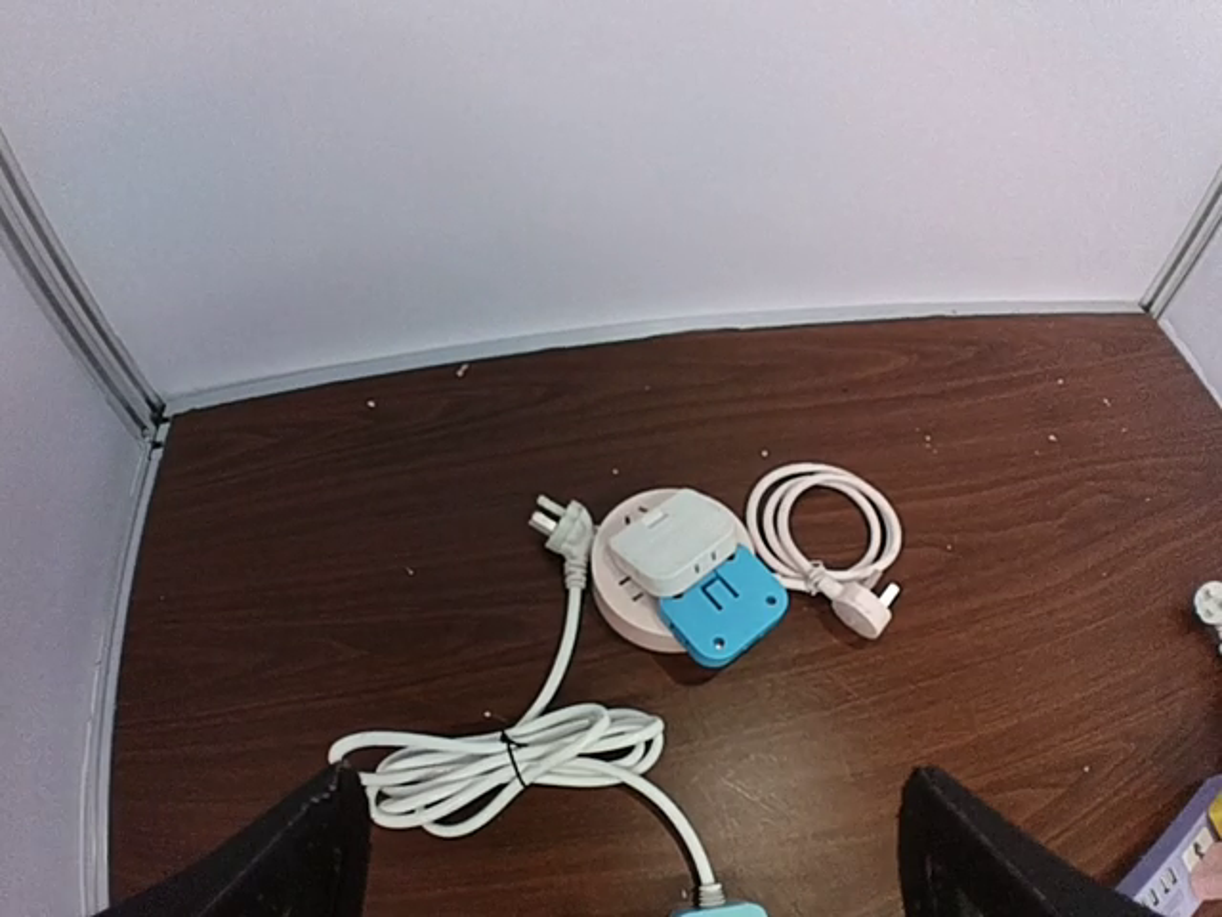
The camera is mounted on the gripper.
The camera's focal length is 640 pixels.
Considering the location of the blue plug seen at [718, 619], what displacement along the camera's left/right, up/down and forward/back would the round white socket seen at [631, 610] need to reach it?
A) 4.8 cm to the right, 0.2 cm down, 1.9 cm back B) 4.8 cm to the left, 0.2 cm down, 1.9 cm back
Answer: A)
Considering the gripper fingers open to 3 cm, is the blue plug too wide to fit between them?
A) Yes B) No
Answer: A)
